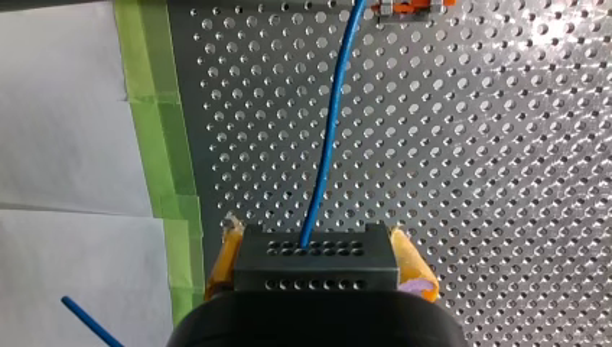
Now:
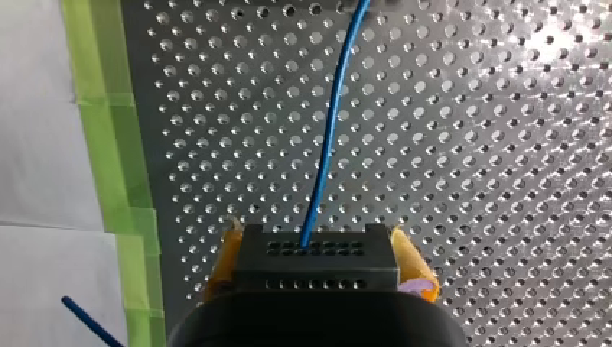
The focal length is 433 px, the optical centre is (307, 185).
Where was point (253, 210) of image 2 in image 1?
[286, 197]
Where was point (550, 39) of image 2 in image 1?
[555, 41]
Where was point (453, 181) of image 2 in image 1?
[468, 169]
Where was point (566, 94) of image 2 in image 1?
[569, 90]
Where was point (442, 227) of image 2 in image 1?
[457, 210]
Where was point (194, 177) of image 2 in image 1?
[234, 167]
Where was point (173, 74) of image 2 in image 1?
[216, 75]
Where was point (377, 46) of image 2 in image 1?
[399, 48]
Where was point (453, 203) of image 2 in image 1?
[468, 189]
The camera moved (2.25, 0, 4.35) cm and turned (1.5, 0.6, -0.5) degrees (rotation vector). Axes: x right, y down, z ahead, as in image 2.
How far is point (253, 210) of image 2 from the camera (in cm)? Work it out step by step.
In image 1: (286, 197)
Lens distortion: small
With the camera's turn undone = (286, 197) rotated by (-1.5, -0.6, 0.5) degrees = (281, 208)
Shift in x = 281 − 253 = 28 px
Pixels from centre = 281 − 307 = -26 px
Depth = (focal length × move right − pixels from centre × move ahead) / shift = (433 × 2.25 − (-26) × 4.35) / 28 = (974.25 − (-113.1)) / 28 = 1087.35 / 28 = 38.8 cm
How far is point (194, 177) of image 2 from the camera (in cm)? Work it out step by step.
In image 1: (234, 167)
Lens distortion: small
With the camera's turn undone = (234, 167) rotated by (-1.5, -0.6, 0.5) degrees = (229, 178)
Shift in x = 229 − 194 = 35 px
Pixels from centre = 229 − 307 = -78 px
Depth = (focal length × move right − pixels from centre × move ahead) / shift = (433 × 2.25 − (-78) × 4.35) / 35 = (974.25 − (-339.3)) / 35 = 1313.55 / 35 = 37.5 cm
